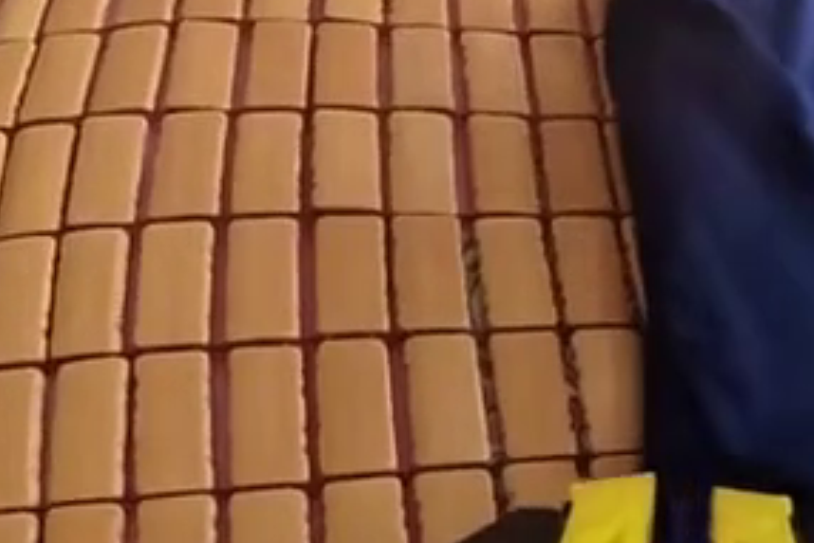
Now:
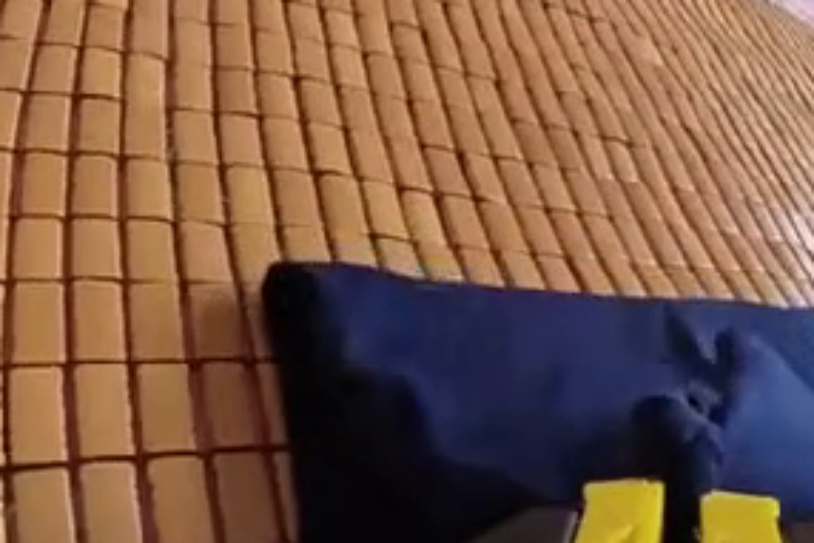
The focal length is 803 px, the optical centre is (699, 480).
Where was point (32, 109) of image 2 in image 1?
[227, 251]
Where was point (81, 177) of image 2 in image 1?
[326, 395]
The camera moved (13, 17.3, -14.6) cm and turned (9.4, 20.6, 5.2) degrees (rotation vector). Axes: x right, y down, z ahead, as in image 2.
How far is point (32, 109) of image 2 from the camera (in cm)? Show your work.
Match in image 1: (227, 251)
Lens distortion: too large to triangulate
Depth ≈ 30.7 cm
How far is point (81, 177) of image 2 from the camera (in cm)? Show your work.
Match in image 1: (326, 395)
Lens distortion: too large to triangulate
Depth ≈ 31.5 cm
